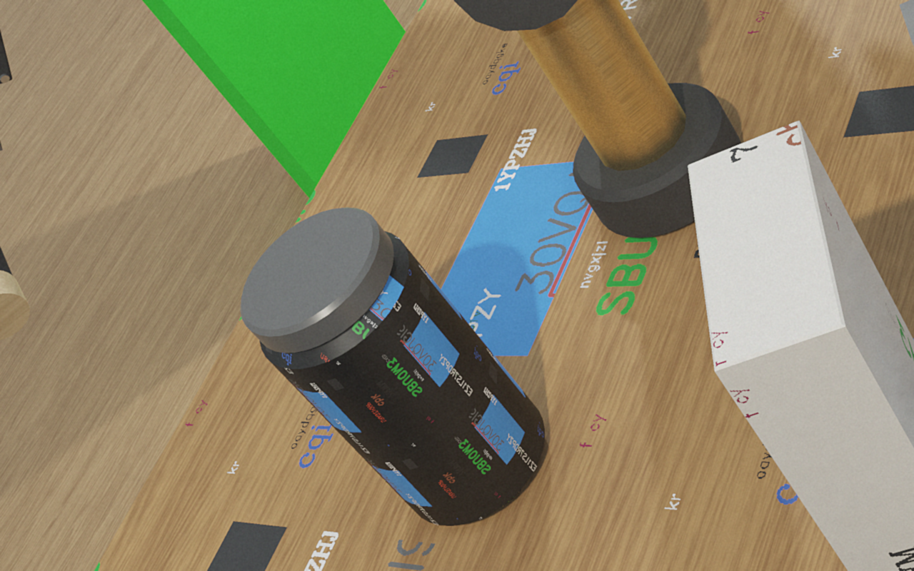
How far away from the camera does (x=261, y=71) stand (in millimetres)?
1965

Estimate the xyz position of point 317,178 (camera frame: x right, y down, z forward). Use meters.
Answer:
(-0.195, -0.150, 2.043)

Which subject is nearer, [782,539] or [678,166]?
[782,539]

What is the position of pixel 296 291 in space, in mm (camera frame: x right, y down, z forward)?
(-65, 2, 597)

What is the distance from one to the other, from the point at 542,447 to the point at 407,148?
0.972ft

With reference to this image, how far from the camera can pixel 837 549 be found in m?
0.464

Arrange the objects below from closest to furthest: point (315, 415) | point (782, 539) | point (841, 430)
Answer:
1. point (841, 430)
2. point (782, 539)
3. point (315, 415)

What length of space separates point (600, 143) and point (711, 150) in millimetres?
54

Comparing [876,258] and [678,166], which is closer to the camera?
[876,258]

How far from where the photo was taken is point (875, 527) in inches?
17.90

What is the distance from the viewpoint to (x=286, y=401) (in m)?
0.803

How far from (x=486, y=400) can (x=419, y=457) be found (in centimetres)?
3.8

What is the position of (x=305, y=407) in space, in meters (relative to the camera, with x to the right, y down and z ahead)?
(-0.082, 0.066, 0.790)

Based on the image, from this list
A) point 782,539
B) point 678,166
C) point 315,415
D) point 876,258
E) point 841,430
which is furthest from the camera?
point 315,415

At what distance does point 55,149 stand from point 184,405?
1004mm

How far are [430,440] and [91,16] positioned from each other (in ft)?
9.241

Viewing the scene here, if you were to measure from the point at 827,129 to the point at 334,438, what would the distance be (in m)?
0.295

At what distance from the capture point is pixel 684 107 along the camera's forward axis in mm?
731

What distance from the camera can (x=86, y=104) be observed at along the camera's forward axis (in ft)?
9.655

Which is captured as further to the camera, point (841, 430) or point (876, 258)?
point (876, 258)

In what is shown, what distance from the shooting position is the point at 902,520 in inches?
17.80

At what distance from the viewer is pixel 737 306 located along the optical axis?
418 mm

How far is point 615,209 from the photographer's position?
2.369ft
